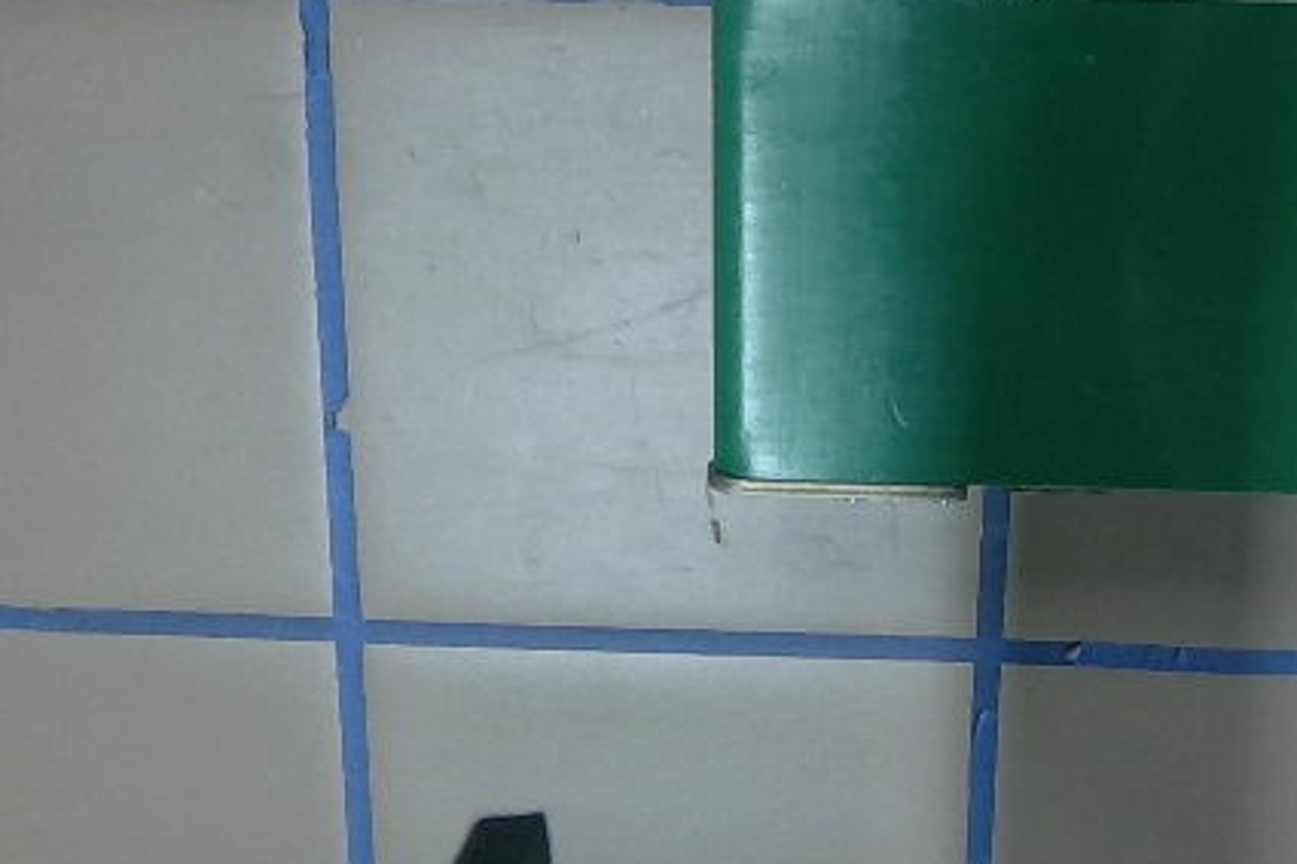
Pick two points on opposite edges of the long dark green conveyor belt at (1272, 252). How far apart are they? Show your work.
Actual size ≈ 14.6 cm
Opposite edges: (1268, 490), (1277, 1)
Apparent size = √((1277 − 1268)² + (490 − 1)²) = 489 px
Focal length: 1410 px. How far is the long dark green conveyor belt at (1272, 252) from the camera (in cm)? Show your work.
Depth = focal length × actual size ÷ apparent size = 1410 × 14.6 ÷ 489 = 42.1 cm
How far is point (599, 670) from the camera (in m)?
0.534
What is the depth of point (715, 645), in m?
0.531
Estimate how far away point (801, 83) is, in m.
0.413
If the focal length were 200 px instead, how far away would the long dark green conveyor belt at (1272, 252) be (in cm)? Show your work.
Depth = focal length × actual size ÷ apparent size = 200 × 14.6 ÷ 489 = 6.0 cm
